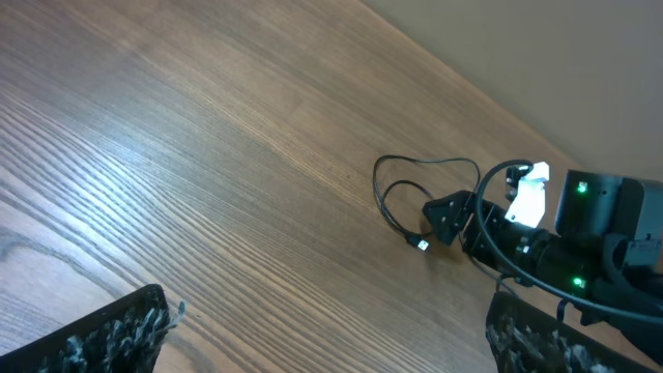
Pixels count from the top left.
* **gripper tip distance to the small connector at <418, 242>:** 39.4 cm
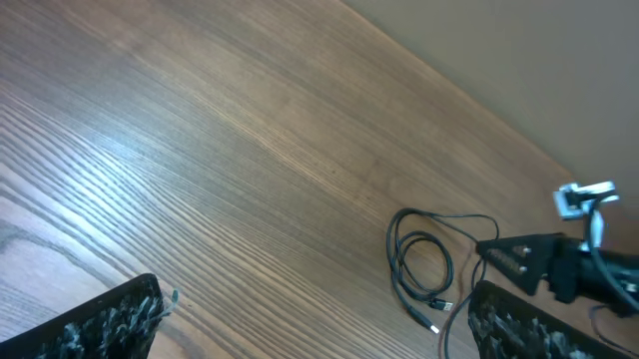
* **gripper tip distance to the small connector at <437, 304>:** 41.7 cm
